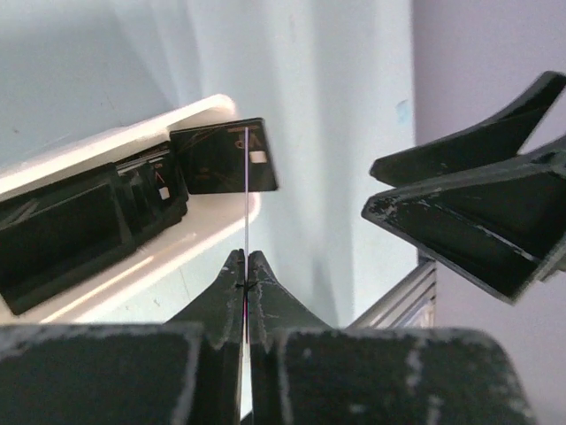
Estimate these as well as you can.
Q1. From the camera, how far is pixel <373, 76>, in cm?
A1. 49.4

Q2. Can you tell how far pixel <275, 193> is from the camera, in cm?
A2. 39.9

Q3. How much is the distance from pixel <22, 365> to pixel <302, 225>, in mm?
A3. 409

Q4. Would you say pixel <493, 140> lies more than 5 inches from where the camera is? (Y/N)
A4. Y

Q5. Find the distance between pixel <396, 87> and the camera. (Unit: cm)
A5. 53.8

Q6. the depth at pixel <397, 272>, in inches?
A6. 24.5

